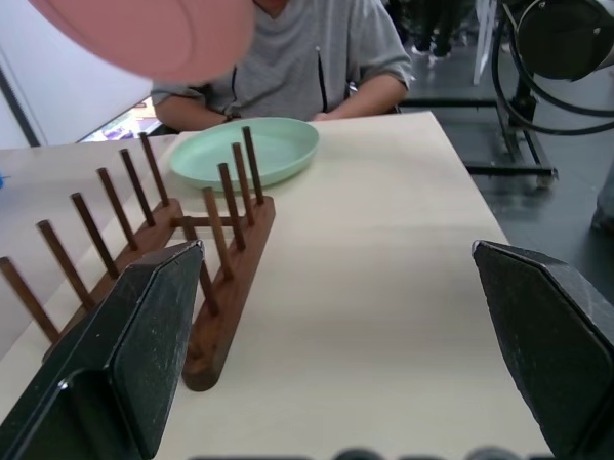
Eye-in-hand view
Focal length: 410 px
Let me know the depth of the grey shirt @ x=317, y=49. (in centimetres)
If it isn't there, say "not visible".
91.0 centimeters.
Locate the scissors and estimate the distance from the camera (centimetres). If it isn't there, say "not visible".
not visible
